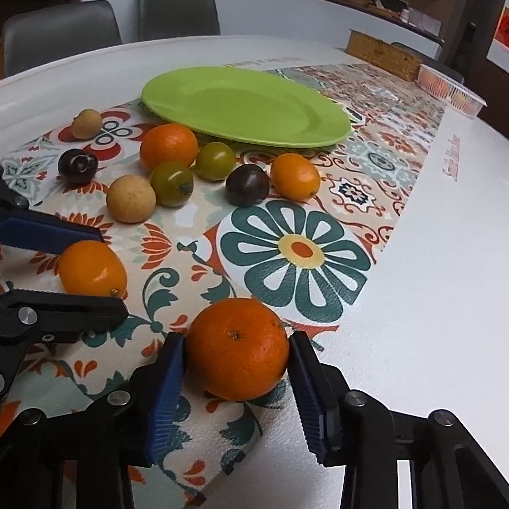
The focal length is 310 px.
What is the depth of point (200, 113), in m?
0.275
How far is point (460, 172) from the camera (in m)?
0.336
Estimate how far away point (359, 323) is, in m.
0.154
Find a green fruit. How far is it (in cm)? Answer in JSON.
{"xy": [172, 178], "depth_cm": 17.4}
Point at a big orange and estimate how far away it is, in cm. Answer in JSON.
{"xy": [236, 341], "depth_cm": 10.3}
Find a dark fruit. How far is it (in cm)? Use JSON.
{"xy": [247, 183], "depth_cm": 18.8}
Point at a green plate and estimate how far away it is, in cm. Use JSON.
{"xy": [233, 103], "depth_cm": 30.5}
